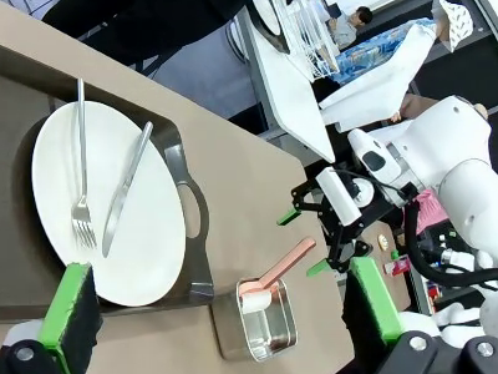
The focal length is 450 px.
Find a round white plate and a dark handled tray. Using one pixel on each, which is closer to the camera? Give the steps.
Round white plate: pixel (140, 269), depth ≈ 52.4 cm
Dark handled tray: pixel (8, 269), depth ≈ 38.3 cm
Comparison: 38.3 < 52.4
Answer: dark handled tray
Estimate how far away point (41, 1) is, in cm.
184.1
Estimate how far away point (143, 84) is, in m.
0.725
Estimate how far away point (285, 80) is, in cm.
162.0
